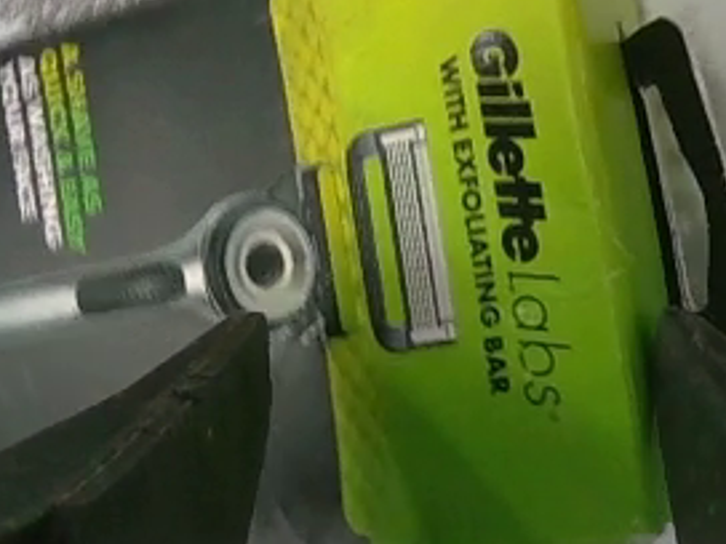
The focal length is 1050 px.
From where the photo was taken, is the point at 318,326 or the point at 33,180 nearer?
the point at 318,326

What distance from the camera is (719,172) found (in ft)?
0.520

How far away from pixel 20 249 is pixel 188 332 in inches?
1.47

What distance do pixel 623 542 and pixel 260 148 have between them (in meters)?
0.077

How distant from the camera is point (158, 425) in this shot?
104 millimetres

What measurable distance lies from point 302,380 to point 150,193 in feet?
0.130

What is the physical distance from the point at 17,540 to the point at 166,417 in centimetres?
3.3

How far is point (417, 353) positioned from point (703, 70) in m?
0.083

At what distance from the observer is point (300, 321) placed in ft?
0.516

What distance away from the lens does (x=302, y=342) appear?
157mm

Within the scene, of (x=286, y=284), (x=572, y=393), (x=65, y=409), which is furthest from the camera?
(x=65, y=409)

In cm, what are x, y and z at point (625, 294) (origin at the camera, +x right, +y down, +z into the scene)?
(3.4, 0.3, 13.5)

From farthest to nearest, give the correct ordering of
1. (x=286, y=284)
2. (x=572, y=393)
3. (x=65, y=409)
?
(x=65, y=409), (x=286, y=284), (x=572, y=393)

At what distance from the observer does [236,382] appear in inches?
5.14

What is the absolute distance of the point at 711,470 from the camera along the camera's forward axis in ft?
0.366

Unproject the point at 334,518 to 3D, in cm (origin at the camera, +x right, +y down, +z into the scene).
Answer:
(-0.4, 3.6, 15.7)

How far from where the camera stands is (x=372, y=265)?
0.492 ft

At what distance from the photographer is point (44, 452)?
0.323ft

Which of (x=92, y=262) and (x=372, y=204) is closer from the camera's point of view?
(x=372, y=204)

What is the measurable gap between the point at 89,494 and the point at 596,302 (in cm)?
7.2

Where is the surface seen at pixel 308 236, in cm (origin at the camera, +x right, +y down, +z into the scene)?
(-0.8, -0.5, 15.5)

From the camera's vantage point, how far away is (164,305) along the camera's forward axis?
0.170m
